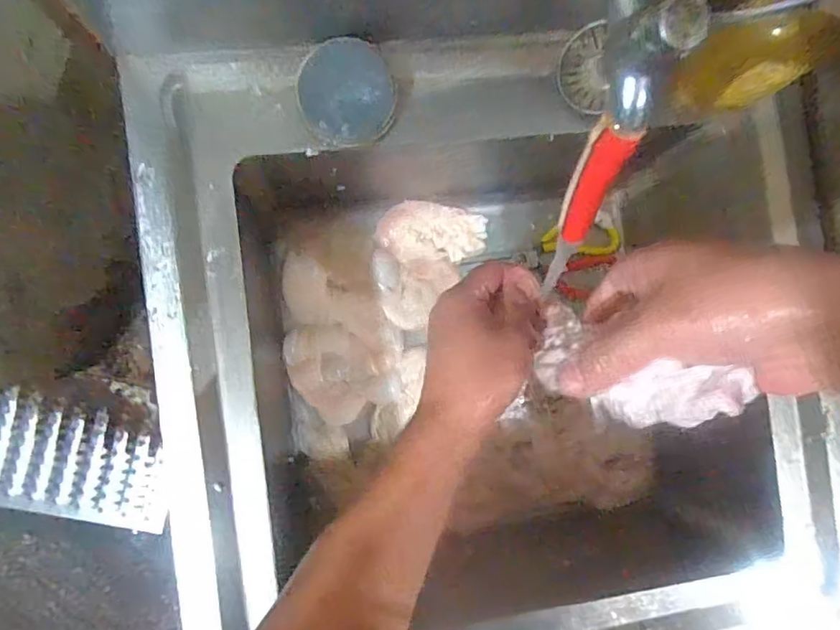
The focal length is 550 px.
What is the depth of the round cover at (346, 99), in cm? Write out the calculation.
Endpoints: (346, 36), (346, 148)
Actual span ≈ 10.1 cm
Apparent span = 148 − 36 = 112 px
Depth = focal length × actual span ÷ apparent span = 550 × 10.1 ÷ 112 = 49.6 cm
